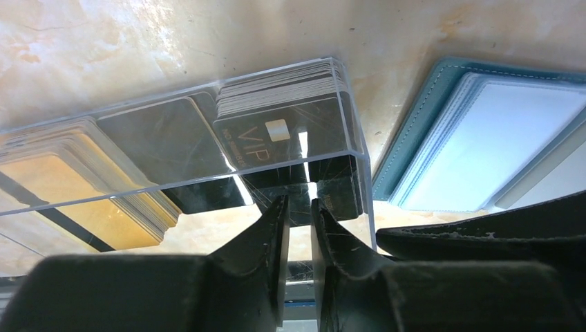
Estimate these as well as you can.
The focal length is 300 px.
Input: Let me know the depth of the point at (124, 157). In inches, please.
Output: roughly 6.6 in
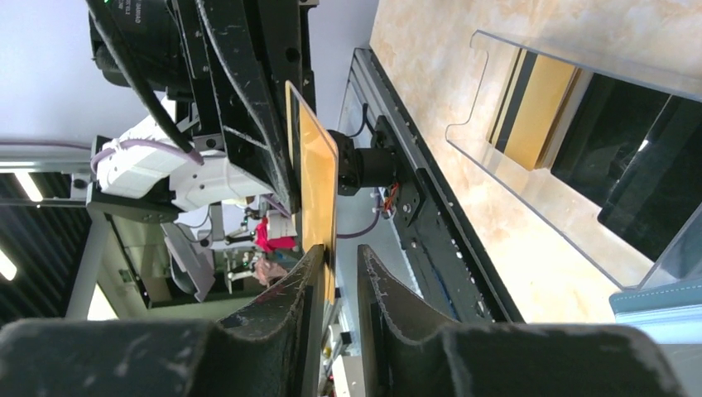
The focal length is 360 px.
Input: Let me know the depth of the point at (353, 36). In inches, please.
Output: roughly 28.5 in
